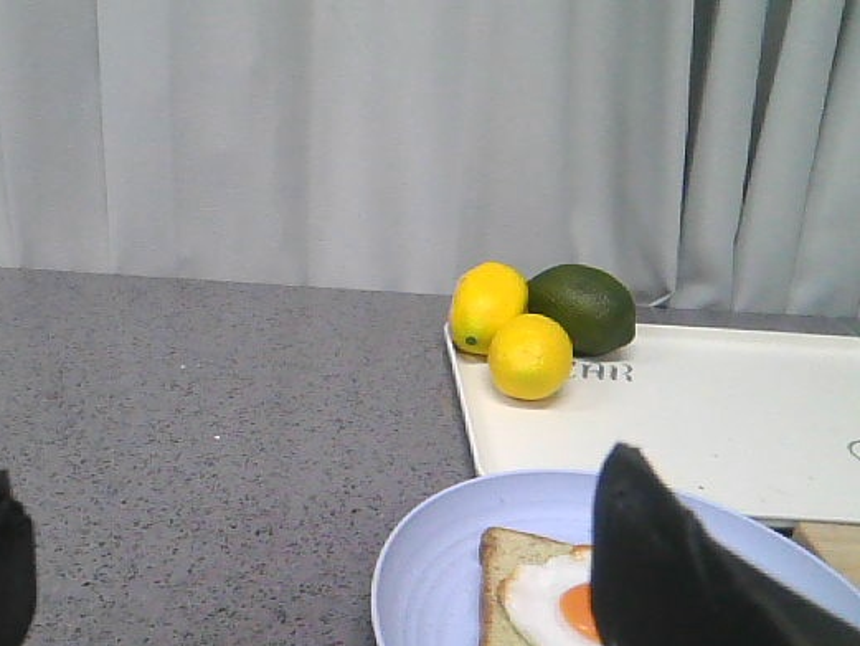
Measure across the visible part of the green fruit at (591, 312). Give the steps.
Real size ≈ 8.3 cm
Edges: (547, 269), (624, 344)
Size in pixels = √((624 - 547)² + (344 - 269)²) = 107 px
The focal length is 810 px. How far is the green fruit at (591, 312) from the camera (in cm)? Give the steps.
Depth = focal length · real size / size in pixels = 810 · 8.3 / 107 = 62.8 cm
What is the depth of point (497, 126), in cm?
70.3
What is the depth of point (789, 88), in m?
0.681
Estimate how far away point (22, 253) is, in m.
0.757
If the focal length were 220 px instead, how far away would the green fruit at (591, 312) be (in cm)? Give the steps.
Depth = focal length · real size / size in pixels = 220 · 8.3 / 107 = 17.1 cm
